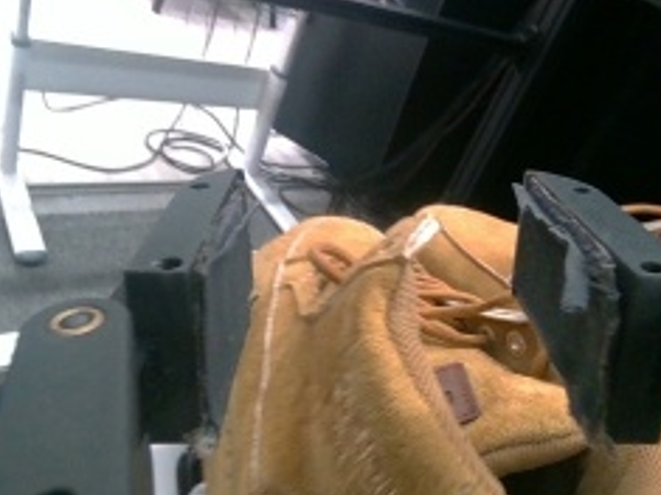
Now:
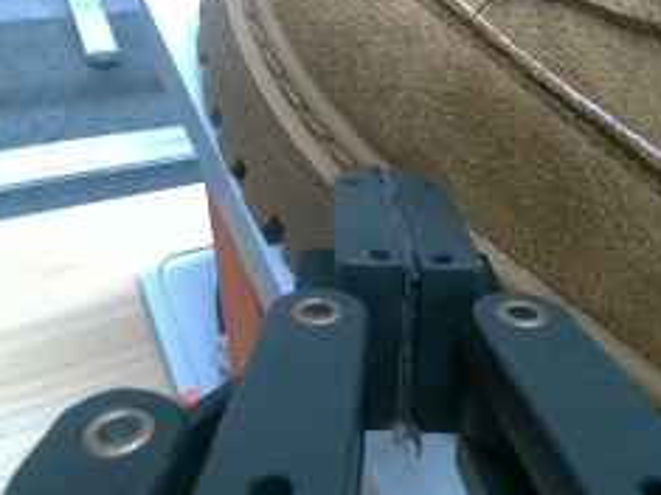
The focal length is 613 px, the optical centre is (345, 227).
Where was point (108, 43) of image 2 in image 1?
[36, 243]
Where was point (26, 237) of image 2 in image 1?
hidden
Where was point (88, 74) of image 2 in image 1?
[13, 271]
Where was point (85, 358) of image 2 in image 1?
out of view
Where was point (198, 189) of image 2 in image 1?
hidden
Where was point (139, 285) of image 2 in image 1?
hidden
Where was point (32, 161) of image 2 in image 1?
out of view
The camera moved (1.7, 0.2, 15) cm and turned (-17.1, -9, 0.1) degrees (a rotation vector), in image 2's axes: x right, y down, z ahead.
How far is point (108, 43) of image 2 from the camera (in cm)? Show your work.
In image 1: (36, 243)
Lens distortion: small
With the camera's turn undone = (36, 243) rotated by (17.1, 9, -0.1) degrees = (140, 61)
Disparity in x = 140 - 108 = 32 px
Pixels from centre = 140 - 345 = -205 px
Depth = (focal length * move right - pixels from centre * move ahead) / disparity = (613 * 1.7 - (-205) * 15) / 32 = (1042.1 - (-3075)) / 32 = 4117.1 / 32 = 128.7 cm
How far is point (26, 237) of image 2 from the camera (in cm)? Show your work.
In image 1: hidden, so can't triangulate
Depth ≈ 31.2 cm
